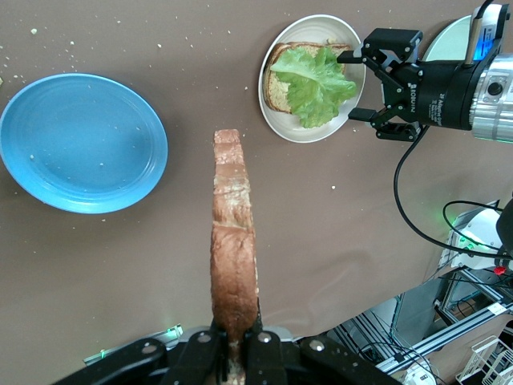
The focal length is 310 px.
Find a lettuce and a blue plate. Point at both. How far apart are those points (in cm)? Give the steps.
Lettuce: at (319, 87), depth ≈ 47.9 cm
Blue plate: at (84, 142), depth ≈ 42.2 cm
Difference in the image plane ≈ 34.5 cm
Depth difference = 47.9 − 42.2 = 5.7 cm
Straight-line distance = √(difference in the image plane² + depth difference²) = √(34.5² + 5.7²) = 35.0 cm
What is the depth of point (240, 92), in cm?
48.2
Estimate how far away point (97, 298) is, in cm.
55.8
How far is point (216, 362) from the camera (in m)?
0.106
